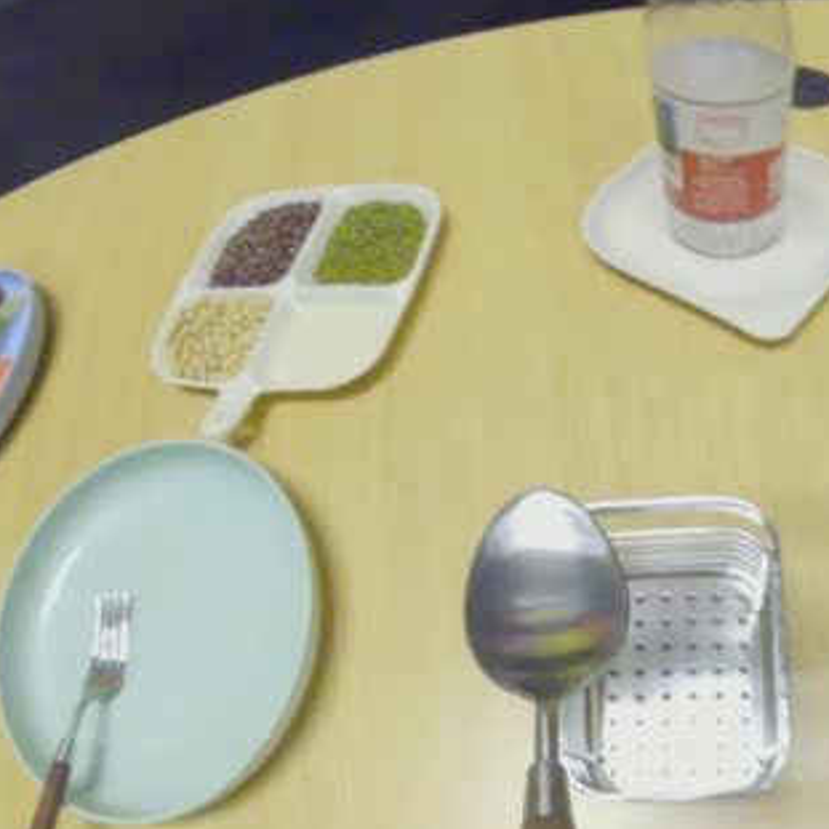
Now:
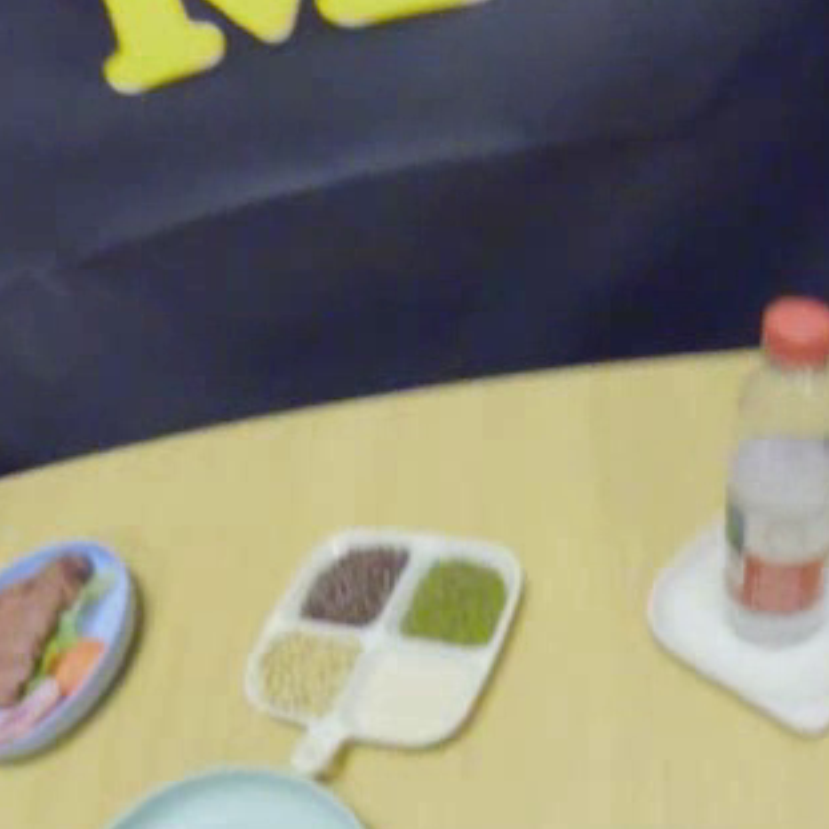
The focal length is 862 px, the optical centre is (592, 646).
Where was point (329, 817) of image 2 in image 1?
[244, 479]
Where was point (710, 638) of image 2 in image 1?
[652, 249]
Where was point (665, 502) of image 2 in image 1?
[597, 132]
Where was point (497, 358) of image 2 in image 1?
[413, 27]
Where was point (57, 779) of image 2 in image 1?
out of view
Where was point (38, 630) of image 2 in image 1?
out of view
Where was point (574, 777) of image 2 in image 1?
[507, 404]
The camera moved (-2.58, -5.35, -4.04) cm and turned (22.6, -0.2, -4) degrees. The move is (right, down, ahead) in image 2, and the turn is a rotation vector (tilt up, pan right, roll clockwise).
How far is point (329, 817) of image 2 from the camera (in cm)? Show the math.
Same point in image 1: (244, 479)
Lens distortion: too large to triangulate
Estimated depth ≈ 43.3 cm
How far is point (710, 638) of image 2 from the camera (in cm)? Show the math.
Same point in image 1: (652, 249)
Lens distortion: too large to triangulate
Estimated depth ≈ 50.4 cm
